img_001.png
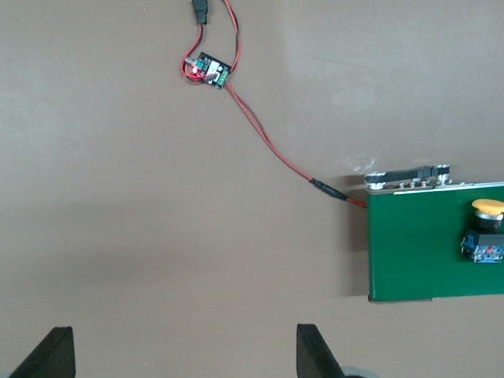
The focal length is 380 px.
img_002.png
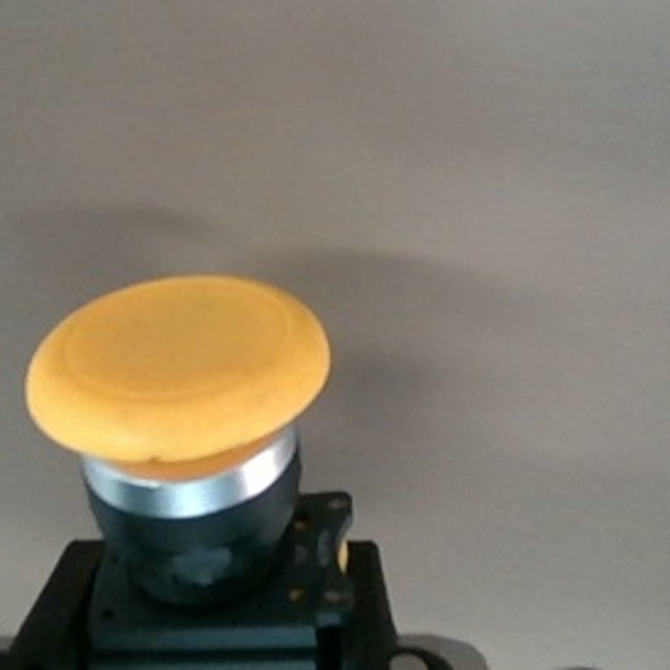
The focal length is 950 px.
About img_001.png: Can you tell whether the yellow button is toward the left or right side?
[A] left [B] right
[B]
